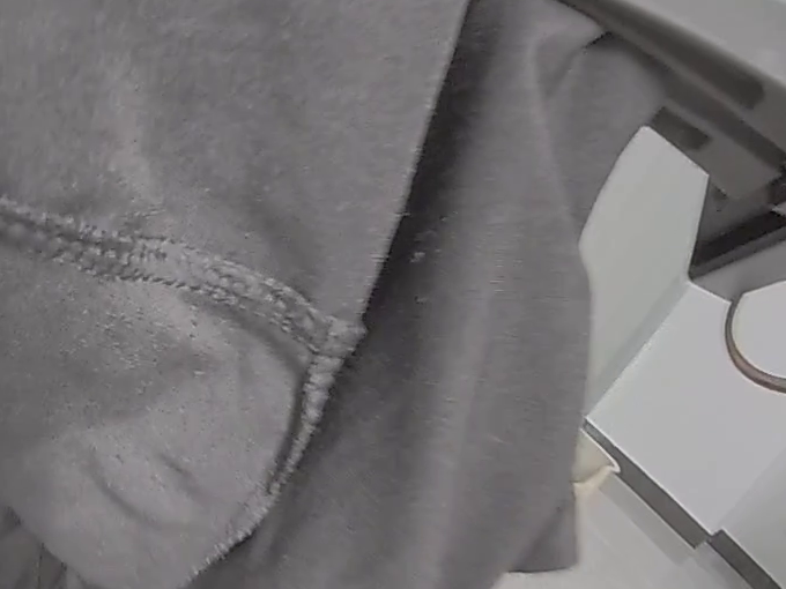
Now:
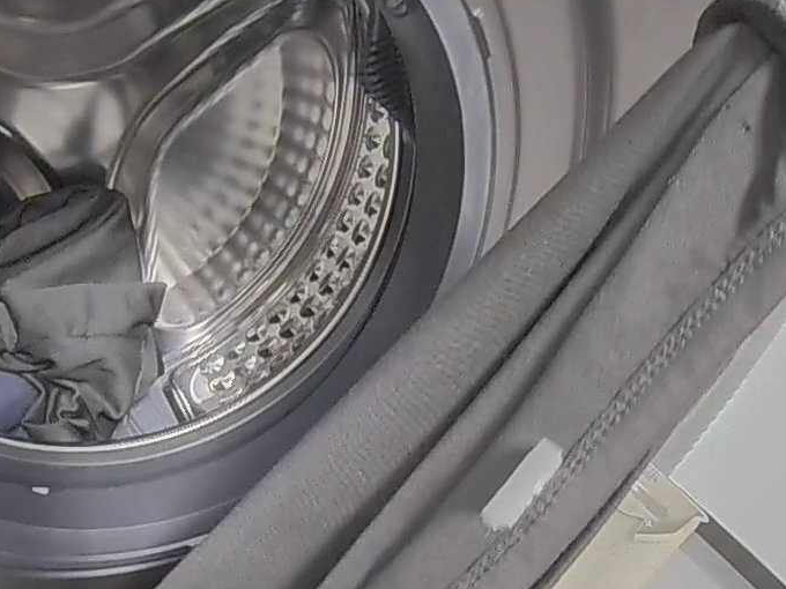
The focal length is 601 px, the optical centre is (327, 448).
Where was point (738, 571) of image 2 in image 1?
[654, 511]
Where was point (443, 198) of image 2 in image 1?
hidden
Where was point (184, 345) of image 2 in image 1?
hidden
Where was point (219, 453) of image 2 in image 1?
hidden
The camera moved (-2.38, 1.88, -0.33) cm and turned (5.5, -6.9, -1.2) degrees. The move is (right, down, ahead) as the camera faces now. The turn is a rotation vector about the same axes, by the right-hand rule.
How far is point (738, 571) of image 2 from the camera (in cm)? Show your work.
In image 1: (654, 511)
Lens distortion: too large to triangulate
Depth by eye ≈ 203.5 cm
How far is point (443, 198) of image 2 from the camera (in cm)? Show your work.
In image 1: hidden, so can't triangulate
Depth by eye ≈ 27.3 cm
